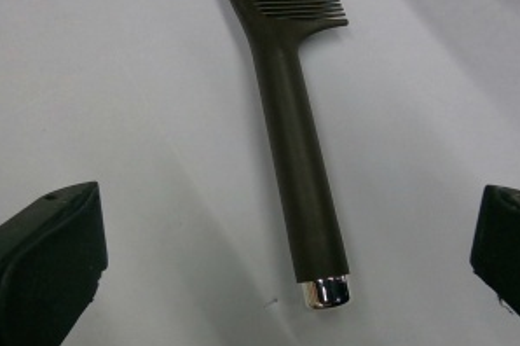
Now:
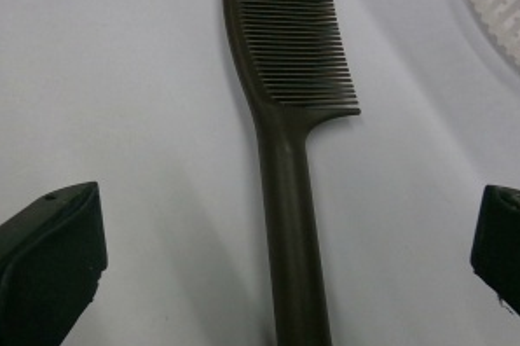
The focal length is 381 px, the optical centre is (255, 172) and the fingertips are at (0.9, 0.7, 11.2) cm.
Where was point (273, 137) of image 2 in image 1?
[266, 46]
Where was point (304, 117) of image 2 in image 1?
[294, 28]
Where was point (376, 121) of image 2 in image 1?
[364, 33]
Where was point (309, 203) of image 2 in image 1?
[309, 118]
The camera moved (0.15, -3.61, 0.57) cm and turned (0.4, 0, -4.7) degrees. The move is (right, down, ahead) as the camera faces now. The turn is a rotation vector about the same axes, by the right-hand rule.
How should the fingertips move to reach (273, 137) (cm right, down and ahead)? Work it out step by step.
In image 1: (266, 46)
Lens distortion: small
With the camera's turn undone = (266, 46) rotated by (-0.4, 0, 4.7) degrees = (276, 50)
Parallax in y = 50 − 137 = -87 px
Pixels from centre = 50 − 172 = -122 px
Depth = (focal length × move down − pixels from centre × move ahead) / parallax = (381 × (-3.61) − (-122) × 0.57) / (-87) = (-1375.41 − (-69.54)) / (-87) = -1305.87 / (-87) = 15.0 cm
Right of the camera = (x − centre x) × depth / focal length = (273 − 255) × 15.0 / 381 = 0.7 cm
Down from the camera = (y − centre y) × depth / focal length = (137 − 172) × 15.0 / 381 = -1.4 cm
From the fingertips = (right, down, depth) − fingertips = (0.7, -1.4, 15.0) − (0.9, 0.7, 11.2) = (-0.2, -2.1, 3.8) cm
Between the fingers? no
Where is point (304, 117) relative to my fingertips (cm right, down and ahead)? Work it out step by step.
In image 1: (294, 28)
Lens distortion: small
With the camera's turn undone = (294, 28) rotated by (-0.4, 0, 4.7) degrees = (305, 35)
Parallax in y = 35 − 117 = -82 px
Pixels from centre = 35 − 172 = -137 px
Depth = (focal length × move down − pixels from centre × move ahead) / parallax = (381 × (-3.61) − (-137) × 0.57) / (-82) = (-1375.41 − (-78.09)) / (-82) = -1297.32 / (-82) = 15.8 cm
Right of the camera = (x − centre x) × depth / focal length = (304 − 255) × 15.8 / 381 = 2.0 cm
Down from the camera = (y − centre y) × depth / focal length = (117 − 172) × 15.8 / 381 = -2.3 cm
From the fingertips = (right, down, depth) − fingertips = (2.0, -2.3, 15.8) − (0.9, 0.7, 11.2) = (1.1, -3.0, 4.6) cm
Between the fingers? no
